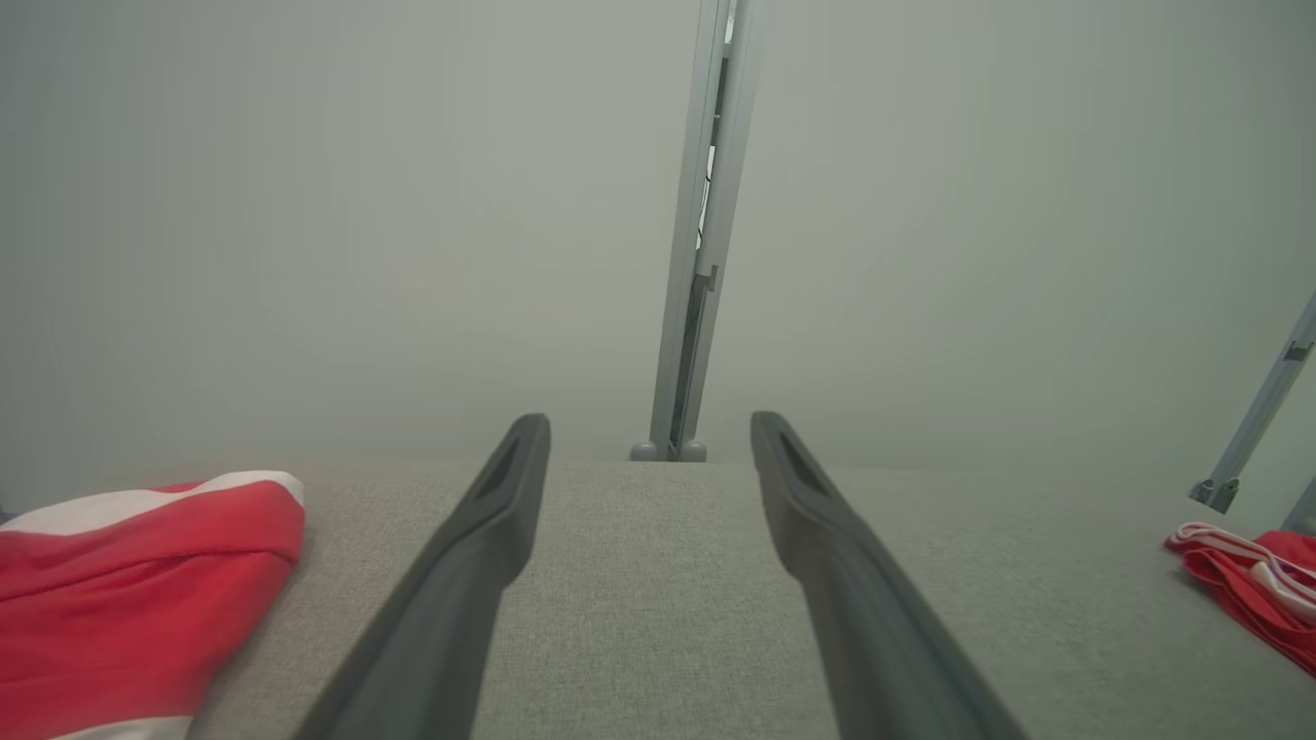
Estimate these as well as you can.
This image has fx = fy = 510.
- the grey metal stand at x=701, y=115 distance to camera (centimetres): 57.9
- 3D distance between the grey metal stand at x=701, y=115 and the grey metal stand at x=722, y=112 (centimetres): 2.8
